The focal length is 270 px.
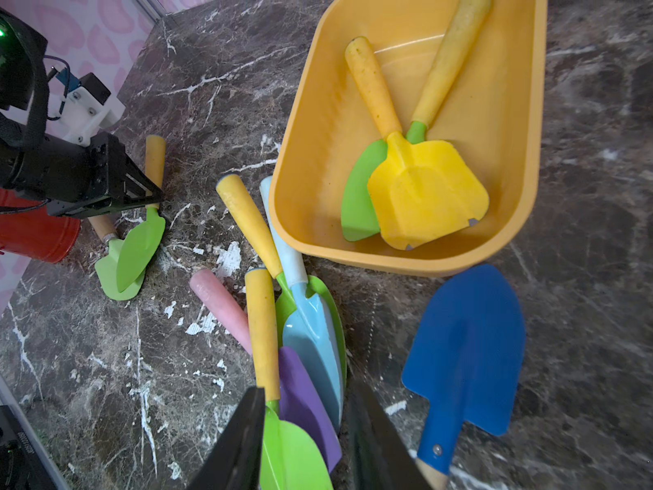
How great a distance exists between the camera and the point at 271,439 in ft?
0.62

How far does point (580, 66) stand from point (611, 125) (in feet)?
0.18

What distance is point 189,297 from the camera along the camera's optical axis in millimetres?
295

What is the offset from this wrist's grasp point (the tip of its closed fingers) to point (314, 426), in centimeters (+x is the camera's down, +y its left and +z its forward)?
(6.4, 0.1, 9.2)

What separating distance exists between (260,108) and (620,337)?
37.8 cm

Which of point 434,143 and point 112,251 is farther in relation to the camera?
point 112,251

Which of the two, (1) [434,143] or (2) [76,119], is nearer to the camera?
(1) [434,143]

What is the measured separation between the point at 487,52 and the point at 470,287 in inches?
7.61

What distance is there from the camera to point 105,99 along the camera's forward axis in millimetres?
294

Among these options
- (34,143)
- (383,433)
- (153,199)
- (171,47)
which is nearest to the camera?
(383,433)

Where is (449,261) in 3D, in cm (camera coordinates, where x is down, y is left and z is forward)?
(0.8, -6.4, 15.1)

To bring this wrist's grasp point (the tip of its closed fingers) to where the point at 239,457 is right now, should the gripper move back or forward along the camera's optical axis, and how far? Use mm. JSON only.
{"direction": "back", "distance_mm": 27}

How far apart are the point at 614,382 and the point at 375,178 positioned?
0.18 meters

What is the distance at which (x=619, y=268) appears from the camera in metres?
0.18

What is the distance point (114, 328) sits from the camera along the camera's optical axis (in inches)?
12.75

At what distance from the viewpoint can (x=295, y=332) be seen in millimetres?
229

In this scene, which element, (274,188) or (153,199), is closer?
(274,188)

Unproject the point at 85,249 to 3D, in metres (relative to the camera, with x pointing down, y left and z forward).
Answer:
(0.006, 0.388, 0.405)

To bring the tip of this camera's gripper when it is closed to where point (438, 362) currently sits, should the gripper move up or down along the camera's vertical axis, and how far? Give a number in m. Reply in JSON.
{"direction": "down", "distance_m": 0.023}

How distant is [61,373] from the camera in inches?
13.11

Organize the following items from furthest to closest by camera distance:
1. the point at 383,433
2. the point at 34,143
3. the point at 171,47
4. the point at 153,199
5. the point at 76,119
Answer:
1. the point at 171,47
2. the point at 153,199
3. the point at 76,119
4. the point at 34,143
5. the point at 383,433

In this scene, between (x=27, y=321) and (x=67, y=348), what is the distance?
0.483 feet

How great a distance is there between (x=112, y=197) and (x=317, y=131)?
0.22 metres

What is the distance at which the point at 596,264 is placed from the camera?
0.608 feet

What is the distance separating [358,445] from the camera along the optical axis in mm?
77

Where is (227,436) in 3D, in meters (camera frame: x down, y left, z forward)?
(0.048, 0.027, 0.072)

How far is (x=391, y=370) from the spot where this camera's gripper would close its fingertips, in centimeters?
12.8
